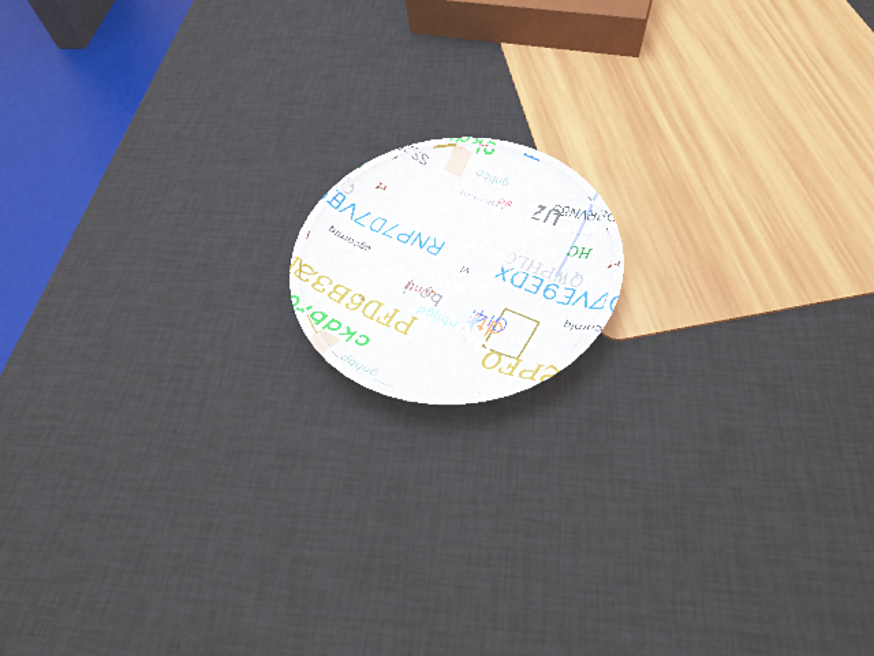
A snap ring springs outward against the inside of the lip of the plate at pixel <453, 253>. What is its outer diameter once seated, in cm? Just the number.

14.5

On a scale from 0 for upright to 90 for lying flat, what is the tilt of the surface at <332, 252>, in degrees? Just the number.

71

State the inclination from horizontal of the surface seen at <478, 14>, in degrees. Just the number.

90

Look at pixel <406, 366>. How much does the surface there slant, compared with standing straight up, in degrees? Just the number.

72

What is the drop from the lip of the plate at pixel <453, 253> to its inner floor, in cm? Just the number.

0.9

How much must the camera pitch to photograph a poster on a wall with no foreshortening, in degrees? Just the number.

58

